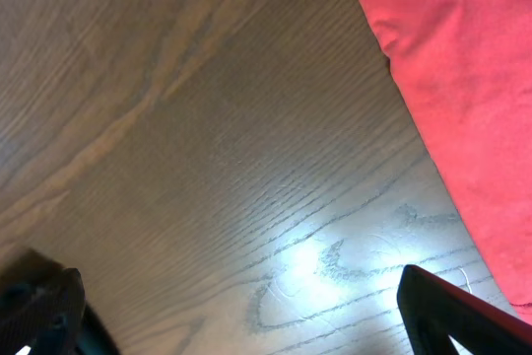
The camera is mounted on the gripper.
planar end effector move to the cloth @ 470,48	15 cm to the right, 6 cm up
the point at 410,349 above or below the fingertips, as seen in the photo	below
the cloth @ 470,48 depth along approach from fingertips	14 cm
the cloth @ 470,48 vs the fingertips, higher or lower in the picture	higher
